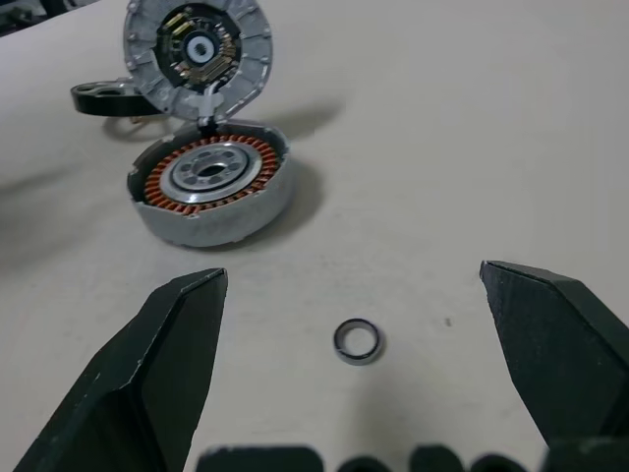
Of the surface at (230, 88) and the surface at (423, 335), nearest the camera position is the surface at (423, 335).
Of the surface at (51, 271) and the surface at (147, 126), the shallower in depth is the surface at (51, 271).
From the camera's viewpoint, the farther of the surface at (36, 257) and the surface at (593, 327) is the surface at (36, 257).
